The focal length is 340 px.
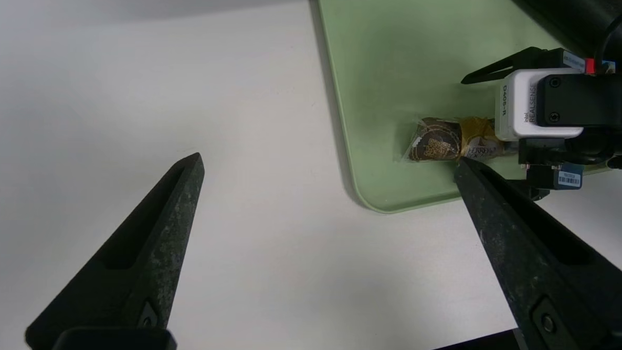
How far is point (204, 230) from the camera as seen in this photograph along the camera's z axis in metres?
0.313

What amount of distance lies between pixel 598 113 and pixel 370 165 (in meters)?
0.177

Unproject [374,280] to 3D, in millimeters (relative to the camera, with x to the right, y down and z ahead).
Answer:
(62, 103, 331)

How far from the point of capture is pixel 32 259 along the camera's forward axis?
29.1 centimetres

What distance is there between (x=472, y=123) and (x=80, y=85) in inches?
14.55

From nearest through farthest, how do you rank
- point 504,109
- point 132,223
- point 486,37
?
point 132,223 → point 504,109 → point 486,37

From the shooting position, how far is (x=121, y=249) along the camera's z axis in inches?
3.05

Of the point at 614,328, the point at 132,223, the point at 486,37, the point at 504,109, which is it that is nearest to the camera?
the point at 614,328

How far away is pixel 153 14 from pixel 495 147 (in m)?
0.351

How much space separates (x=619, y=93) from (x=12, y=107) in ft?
1.519

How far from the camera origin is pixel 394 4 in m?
0.354

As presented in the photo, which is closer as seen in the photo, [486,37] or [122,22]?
[122,22]

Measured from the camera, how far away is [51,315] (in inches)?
2.41

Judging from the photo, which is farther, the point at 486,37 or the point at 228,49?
the point at 486,37

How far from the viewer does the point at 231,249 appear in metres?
0.315

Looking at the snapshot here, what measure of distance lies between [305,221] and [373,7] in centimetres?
23.0

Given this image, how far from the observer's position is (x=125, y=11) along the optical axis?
1.043 ft

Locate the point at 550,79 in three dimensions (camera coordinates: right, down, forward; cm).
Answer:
(14.3, -5.7, 20.3)

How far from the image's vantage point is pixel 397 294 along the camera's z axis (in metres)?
0.333

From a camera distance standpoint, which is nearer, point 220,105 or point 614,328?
point 614,328

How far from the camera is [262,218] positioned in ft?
1.054

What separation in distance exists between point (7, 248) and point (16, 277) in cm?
2.7

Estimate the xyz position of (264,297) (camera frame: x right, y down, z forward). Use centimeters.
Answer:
(-4.3, 11.5, 31.6)
